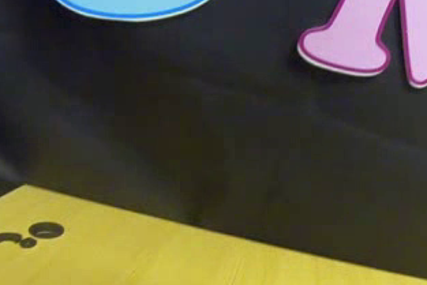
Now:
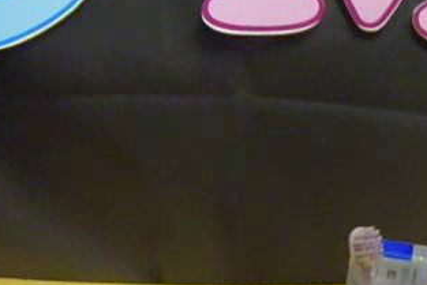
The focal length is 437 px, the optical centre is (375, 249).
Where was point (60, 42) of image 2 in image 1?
[174, 29]
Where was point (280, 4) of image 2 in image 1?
[357, 51]
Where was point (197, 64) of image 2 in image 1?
[281, 78]
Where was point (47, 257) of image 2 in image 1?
[109, 192]
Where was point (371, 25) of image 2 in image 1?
[419, 83]
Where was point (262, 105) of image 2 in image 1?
[322, 123]
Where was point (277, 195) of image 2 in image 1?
[312, 189]
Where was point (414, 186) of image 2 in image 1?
[413, 204]
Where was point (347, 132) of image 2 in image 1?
[377, 156]
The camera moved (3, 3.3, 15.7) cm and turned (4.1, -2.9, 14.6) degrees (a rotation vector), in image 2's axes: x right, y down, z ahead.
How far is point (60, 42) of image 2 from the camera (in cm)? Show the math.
Same point in image 1: (174, 29)
Lens distortion: too large to triangulate
Depth ≈ 31.1 cm
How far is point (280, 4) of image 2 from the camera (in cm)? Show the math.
Same point in image 1: (357, 51)
Lens distortion: too large to triangulate
Depth ≈ 34.9 cm
